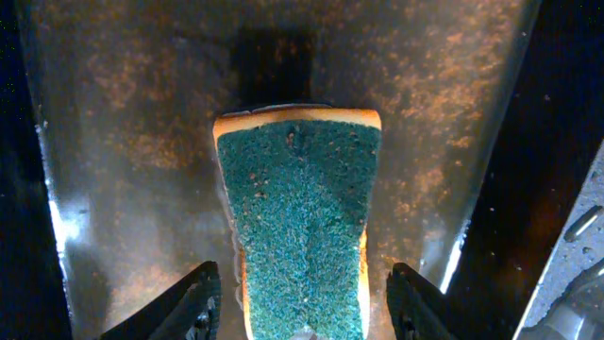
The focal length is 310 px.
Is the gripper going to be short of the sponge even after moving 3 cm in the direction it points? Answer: no
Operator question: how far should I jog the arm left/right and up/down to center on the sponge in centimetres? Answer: 0.2 cm left, 3.7 cm up
